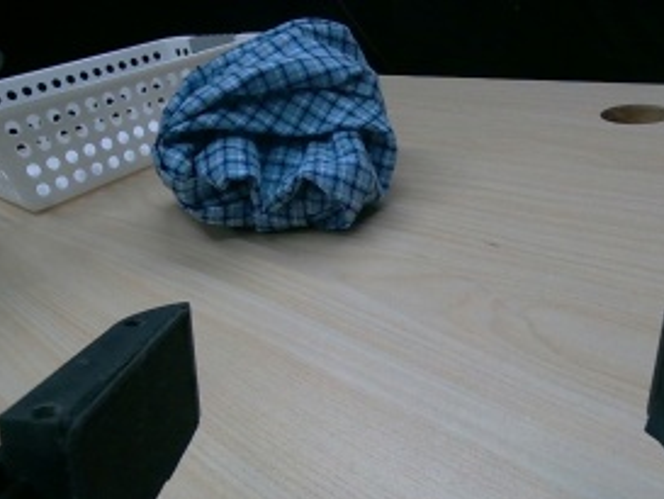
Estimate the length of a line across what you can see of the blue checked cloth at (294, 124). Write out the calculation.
Actual size: about 12.5 cm
Edges: (160, 129), (386, 121)
Apparent size = sqrt((386 - 160)^2 + (129 - 121)^2) = 226 px
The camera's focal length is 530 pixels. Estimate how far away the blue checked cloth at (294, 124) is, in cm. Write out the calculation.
Distance from the camera = focal length * actual size / apparent size = 530 * 12.5 / 226 = 29.3 cm
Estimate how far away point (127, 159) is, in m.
0.42
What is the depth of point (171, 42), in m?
0.57
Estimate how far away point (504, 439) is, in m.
0.16
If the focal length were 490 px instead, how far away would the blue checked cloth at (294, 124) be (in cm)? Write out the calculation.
Distance from the camera = focal length * actual size / apparent size = 490 * 12.5 / 226 = 27.1 cm
